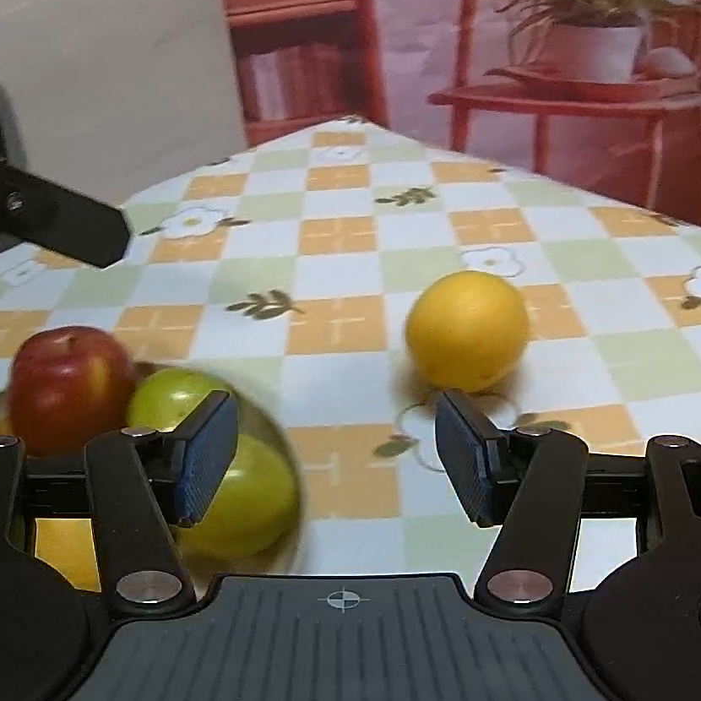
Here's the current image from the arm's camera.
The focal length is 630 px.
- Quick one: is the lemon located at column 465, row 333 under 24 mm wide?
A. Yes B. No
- B. No
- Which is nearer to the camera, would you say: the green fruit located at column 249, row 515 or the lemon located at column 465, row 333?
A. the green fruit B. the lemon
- A. the green fruit
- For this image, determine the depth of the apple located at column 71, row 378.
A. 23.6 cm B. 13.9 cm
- A. 23.6 cm
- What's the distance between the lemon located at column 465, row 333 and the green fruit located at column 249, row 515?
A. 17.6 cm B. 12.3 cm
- B. 12.3 cm
